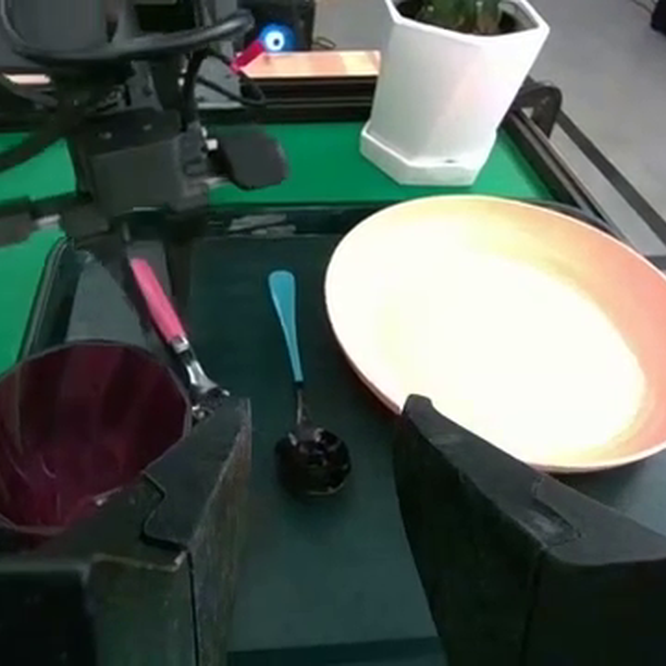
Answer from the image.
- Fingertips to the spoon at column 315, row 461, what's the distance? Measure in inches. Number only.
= 9.3
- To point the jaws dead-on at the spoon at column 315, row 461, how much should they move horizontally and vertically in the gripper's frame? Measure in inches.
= 0.4 to the right; 5.2 down
